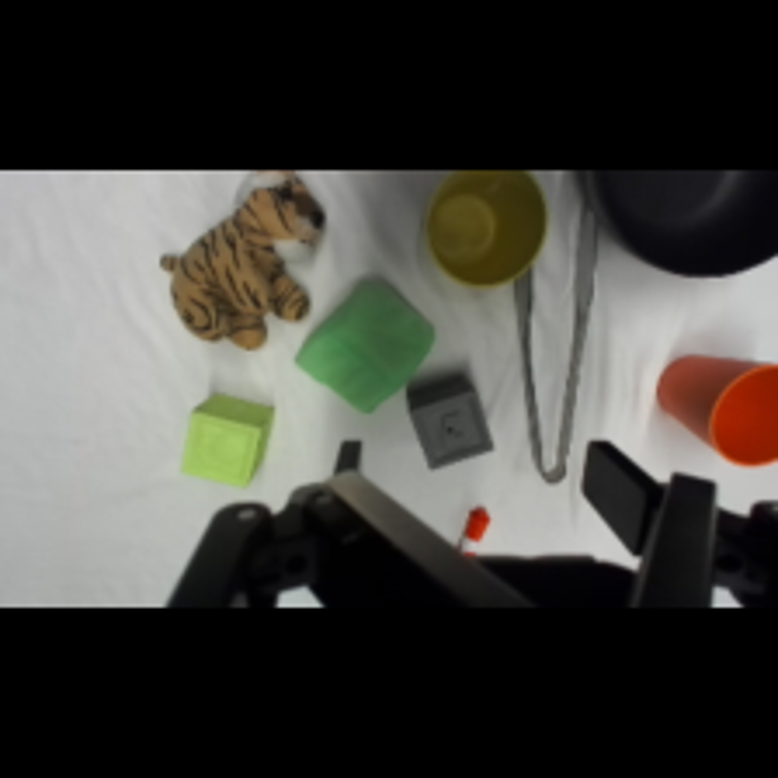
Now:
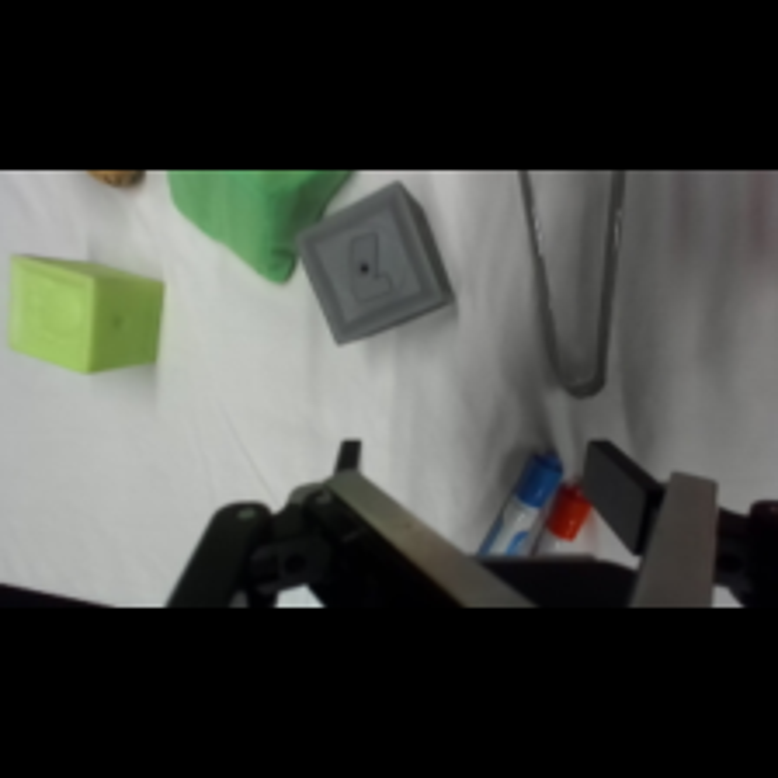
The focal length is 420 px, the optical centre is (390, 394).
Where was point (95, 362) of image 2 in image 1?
[250, 478]
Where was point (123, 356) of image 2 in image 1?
[257, 466]
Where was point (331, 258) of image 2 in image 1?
[430, 424]
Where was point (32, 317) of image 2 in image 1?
[203, 451]
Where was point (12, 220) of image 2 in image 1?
[138, 358]
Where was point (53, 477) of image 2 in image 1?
[160, 545]
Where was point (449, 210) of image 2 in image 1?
[480, 375]
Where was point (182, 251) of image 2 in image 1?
[292, 388]
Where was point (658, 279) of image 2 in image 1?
[588, 417]
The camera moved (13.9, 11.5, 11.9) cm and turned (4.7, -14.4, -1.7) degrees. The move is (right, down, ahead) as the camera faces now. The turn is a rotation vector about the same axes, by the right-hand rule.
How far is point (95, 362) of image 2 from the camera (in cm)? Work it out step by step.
Same point in image 1: (250, 478)
Lens distortion: small
Without the rotation = (250, 478) rotated by (-4.7, 14.4, 1.7) degrees = (356, 507)
Shift in x = 356 - 95 = 261 px
Pixels from centre = 356 - 390 = -34 px
Depth = (focal length * move right - pixels from centre * move ahead) / shift = (420 * 13.9 - (-34) * 11.9) / 261 = (5838 - (-404.6)) / 261 = 6242.6 / 261 = 23.9 cm
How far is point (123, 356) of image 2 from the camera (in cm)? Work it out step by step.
Same point in image 1: (257, 466)
Lens distortion: small
Without the rotation = (257, 466) rotated by (-4.7, 14.4, 1.7) degrees = (363, 496)
Shift in x = 363 - 123 = 240 px
Pixels from centre = 363 - 390 = -27 px
Depth = (focal length * move right - pixels from centre * move ahead) / shift = (420 * 13.9 - (-27) * 11.9) / 240 = (5838 - (-321.3)) / 240 = 6159.3 / 240 = 25.7 cm
